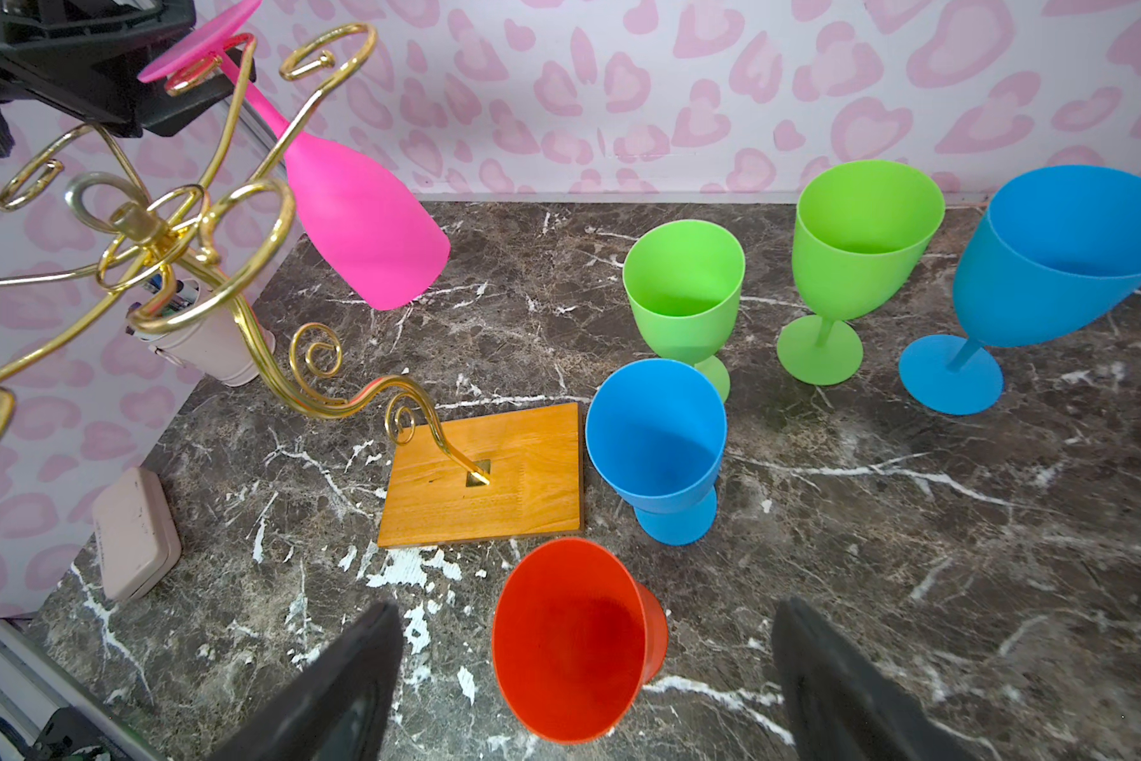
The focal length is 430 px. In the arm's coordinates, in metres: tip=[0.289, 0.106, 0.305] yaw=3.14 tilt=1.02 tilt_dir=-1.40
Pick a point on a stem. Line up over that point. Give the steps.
Stem: at (953, 364)
Where the gripper would land: (680, 641)
Gap right in the image: about 0.256 m
Gap up in the image: about 0.191 m
Image right, in the arm's axes = (cos(yaw), sin(yaw)) = (cos(3.14), sin(3.14)) = (-1.000, 0.002)
Image up, in the arm's axes = (-sin(yaw), cos(yaw)) = (-0.002, -1.000)
Move = gap right * image right + gap up * image up = 0.256 * (-1.000, 0.002) + 0.191 * (-0.002, -1.000) = (-0.256, -0.190) m
New position = tip + move = (0.289, 0.106) + (-0.256, -0.190) = (0.033, -0.084) m
Length of the move = sqrt((-0.256)^2 + (-0.190)^2) = 0.319 m
Lined up to begin with (within 0.02 m)? 0.319 >= 0.02, so no
